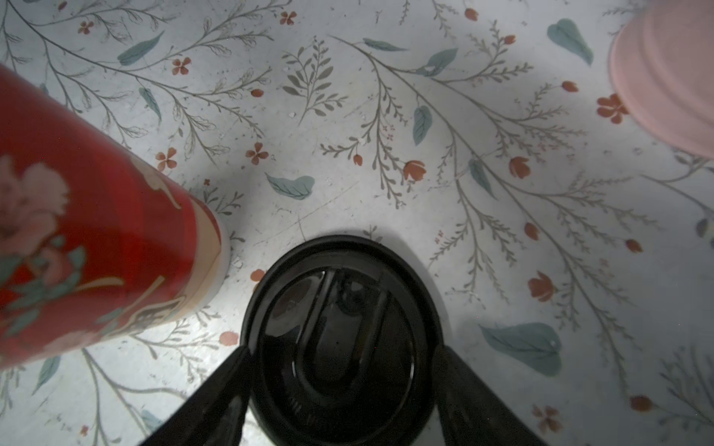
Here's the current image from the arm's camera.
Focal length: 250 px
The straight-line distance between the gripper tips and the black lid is 0.8 inches.
